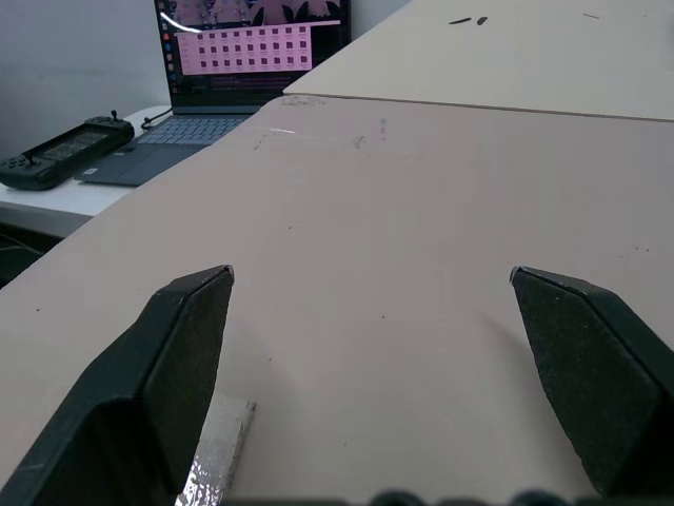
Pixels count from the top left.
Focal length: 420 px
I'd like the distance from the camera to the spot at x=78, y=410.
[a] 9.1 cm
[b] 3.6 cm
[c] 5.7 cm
c

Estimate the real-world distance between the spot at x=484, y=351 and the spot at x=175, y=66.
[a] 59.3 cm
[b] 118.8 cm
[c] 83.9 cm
c

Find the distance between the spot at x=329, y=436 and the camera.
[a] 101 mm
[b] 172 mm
a

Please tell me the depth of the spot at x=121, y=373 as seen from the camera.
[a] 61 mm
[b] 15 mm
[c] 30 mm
a

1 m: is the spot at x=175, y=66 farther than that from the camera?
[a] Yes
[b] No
b

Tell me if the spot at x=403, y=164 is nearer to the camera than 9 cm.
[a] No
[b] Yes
a

